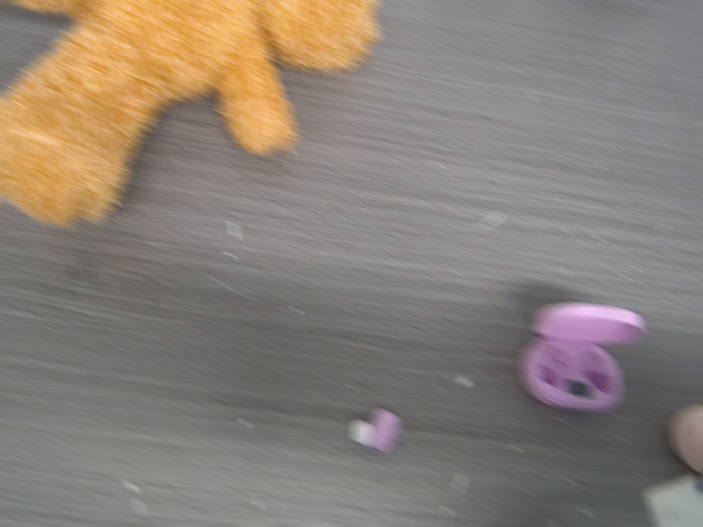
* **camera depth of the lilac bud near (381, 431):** 28.6 centimeters
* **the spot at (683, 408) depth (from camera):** 34.8 centimeters
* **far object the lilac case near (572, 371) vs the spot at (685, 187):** the spot at (685, 187)
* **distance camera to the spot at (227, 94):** 33.9 centimeters
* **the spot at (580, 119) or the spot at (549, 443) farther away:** the spot at (580, 119)
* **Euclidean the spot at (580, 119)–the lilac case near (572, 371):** 21.8 centimeters
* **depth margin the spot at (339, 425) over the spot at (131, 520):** 4.4 centimeters
